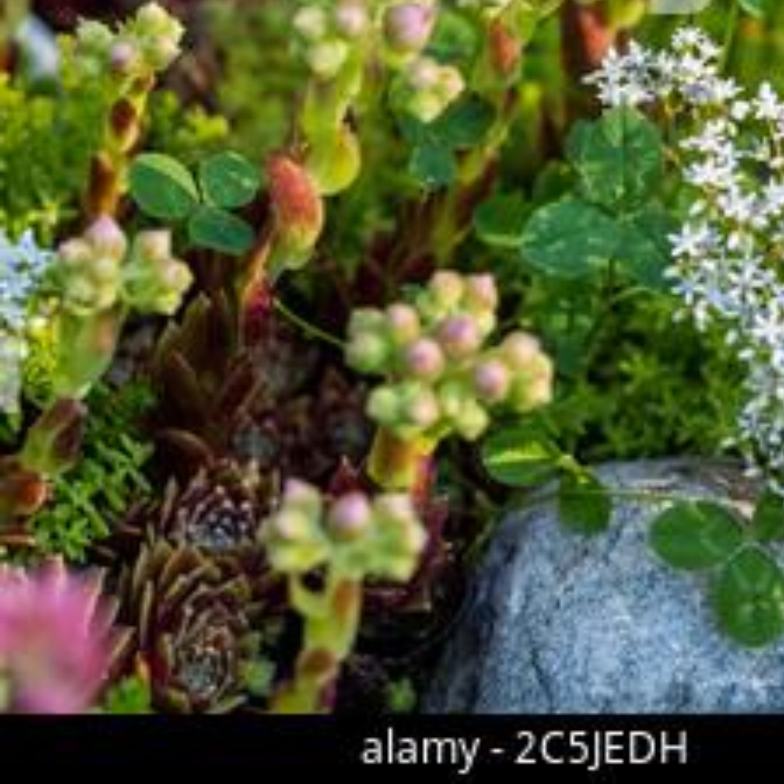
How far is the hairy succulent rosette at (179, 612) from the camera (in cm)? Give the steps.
Opposite edges: (182, 540), (182, 712)
Physical size ~ 3.8 cm
Size in pixels = 712 - 540 = 172 px
Focal length ~ 4640 px
Distance from the camera = focal length * physical size / size in pixels = 4640 * 3.8 / 172 = 102.5 cm
